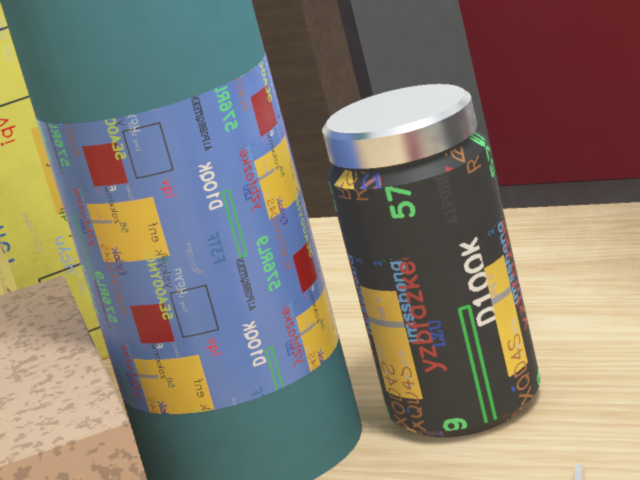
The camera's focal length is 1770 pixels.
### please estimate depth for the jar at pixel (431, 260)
about 0.641 m

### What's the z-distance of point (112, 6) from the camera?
about 0.600 m

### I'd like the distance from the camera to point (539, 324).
about 0.752 m

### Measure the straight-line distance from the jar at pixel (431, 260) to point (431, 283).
about 0.009 m

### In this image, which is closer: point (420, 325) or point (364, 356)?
point (420, 325)

